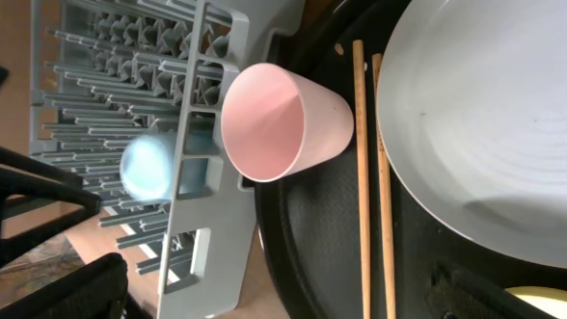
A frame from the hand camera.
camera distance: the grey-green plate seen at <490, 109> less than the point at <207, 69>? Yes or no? yes
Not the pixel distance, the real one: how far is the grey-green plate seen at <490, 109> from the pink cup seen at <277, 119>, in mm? 142 mm
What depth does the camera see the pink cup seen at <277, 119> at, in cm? 24.5 cm
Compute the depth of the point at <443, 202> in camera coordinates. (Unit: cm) 20.8 cm
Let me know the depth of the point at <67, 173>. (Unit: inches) 9.9 in
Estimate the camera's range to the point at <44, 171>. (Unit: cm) 23.6 cm
